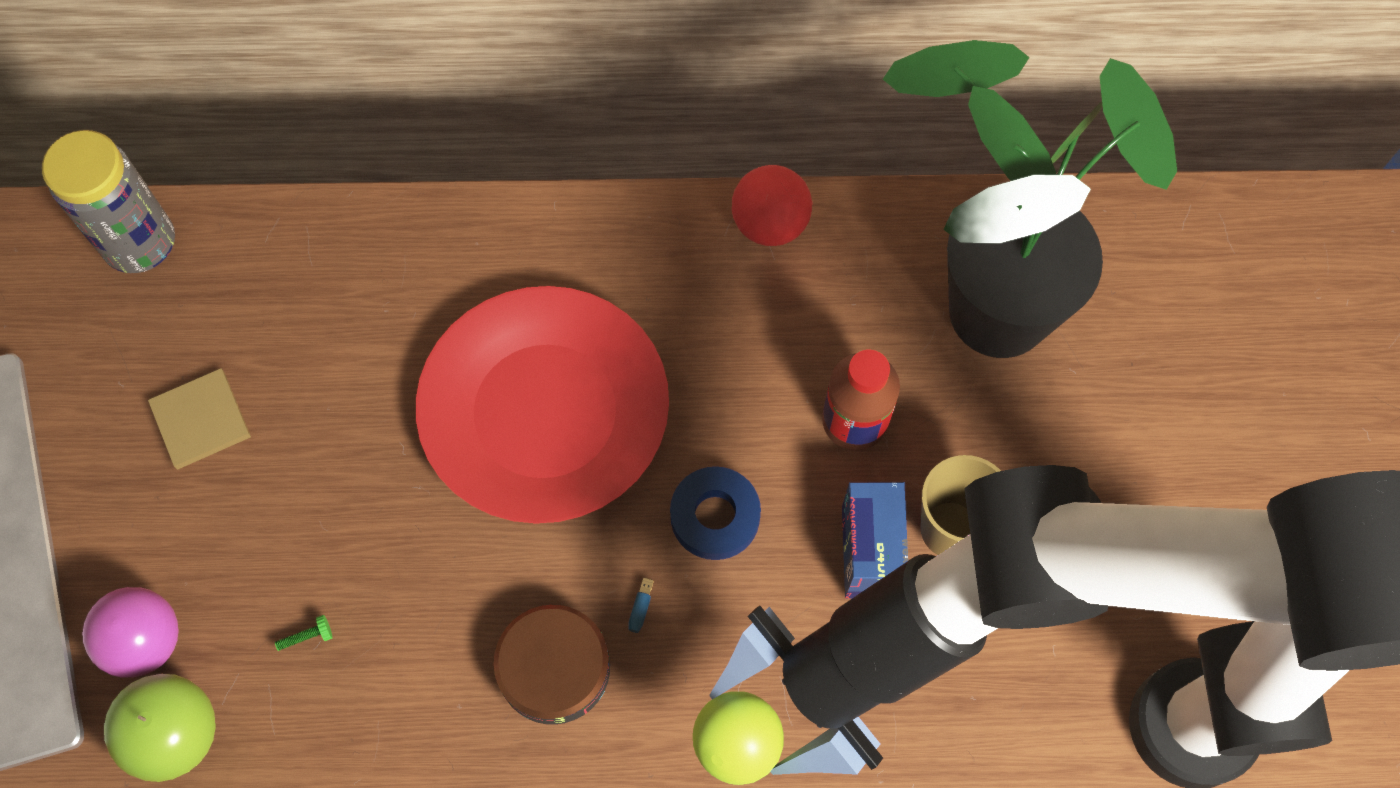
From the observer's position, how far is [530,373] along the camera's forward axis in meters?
1.257

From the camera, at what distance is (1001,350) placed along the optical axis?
1.242m

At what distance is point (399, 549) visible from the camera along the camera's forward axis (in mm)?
1209

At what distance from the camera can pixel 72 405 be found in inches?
49.23

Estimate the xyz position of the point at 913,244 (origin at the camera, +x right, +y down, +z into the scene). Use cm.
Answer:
(18.0, -12.6, 130.4)

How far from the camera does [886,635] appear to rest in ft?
2.986

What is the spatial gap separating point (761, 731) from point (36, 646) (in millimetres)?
563

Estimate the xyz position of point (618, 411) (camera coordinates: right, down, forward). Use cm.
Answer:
(-6.6, 1.4, 124.5)

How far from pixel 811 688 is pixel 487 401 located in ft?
1.364

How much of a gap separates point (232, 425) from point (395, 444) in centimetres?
13.0

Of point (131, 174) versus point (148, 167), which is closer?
point (131, 174)

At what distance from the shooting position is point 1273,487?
1.229 meters

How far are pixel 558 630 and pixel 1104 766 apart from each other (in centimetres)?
41.8

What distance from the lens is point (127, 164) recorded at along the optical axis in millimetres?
1196

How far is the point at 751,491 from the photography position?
120.7 centimetres

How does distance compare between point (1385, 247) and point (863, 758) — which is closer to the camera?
point (863, 758)

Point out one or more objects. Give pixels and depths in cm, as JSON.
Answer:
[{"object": "bottle", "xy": [860, 400], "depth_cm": 115.8}]

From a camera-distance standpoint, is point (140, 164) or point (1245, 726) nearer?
point (1245, 726)
